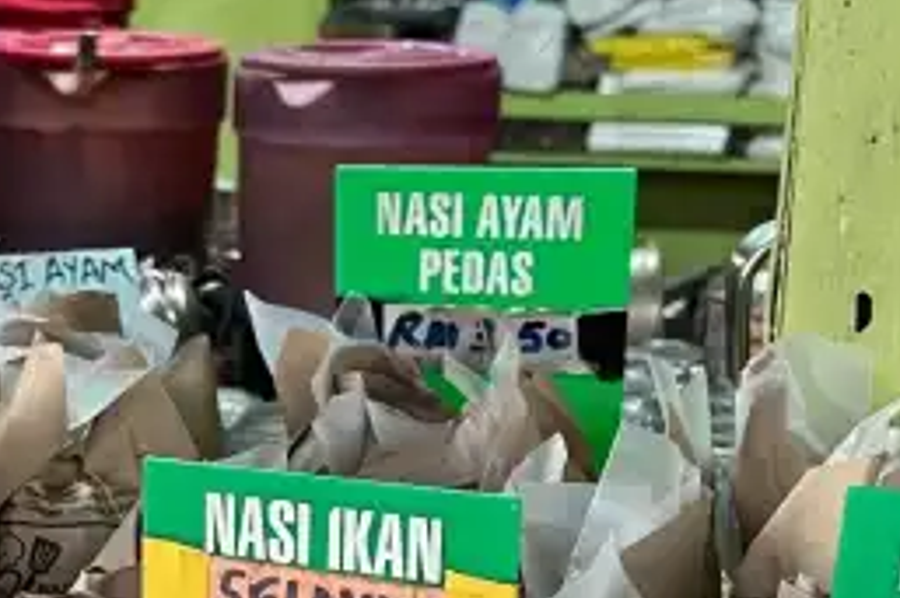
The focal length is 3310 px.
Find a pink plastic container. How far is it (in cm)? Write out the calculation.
Location: (344, 131)
Endpoints: (239, 236), (460, 47)
Size in pixels = √((460 − 239)² + (236 − 47)²) = 291 px
True size ≈ 18.2 cm
Distance from the camera = focal length × true size ÷ size in pixels = 3310 × 18.2 ÷ 291 = 207.0 cm
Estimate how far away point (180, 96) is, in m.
2.14
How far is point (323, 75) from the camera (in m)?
2.05
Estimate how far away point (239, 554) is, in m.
1.24
